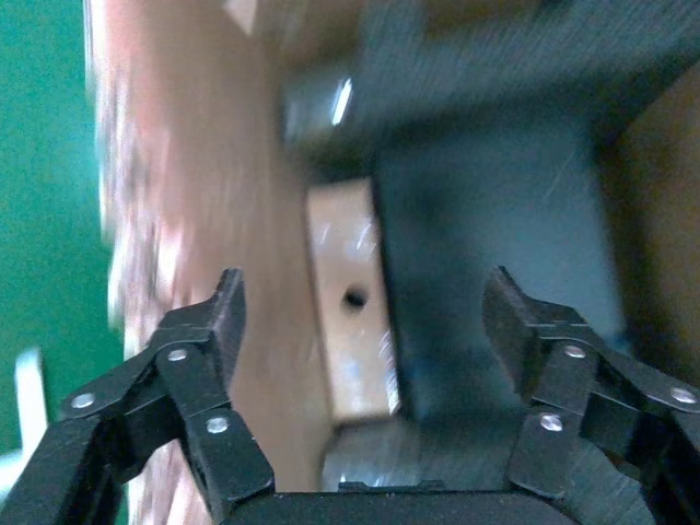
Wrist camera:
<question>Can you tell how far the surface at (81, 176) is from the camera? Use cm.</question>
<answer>35.4 cm.</answer>
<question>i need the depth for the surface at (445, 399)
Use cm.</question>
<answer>31.4 cm.</answer>
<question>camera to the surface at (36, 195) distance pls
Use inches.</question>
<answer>14.2 in.</answer>
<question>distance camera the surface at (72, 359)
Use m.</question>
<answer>0.346 m.</answer>
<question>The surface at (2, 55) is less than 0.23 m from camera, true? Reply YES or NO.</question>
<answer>NO.</answer>
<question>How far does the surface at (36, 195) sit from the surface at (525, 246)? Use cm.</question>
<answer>36.3 cm.</answer>
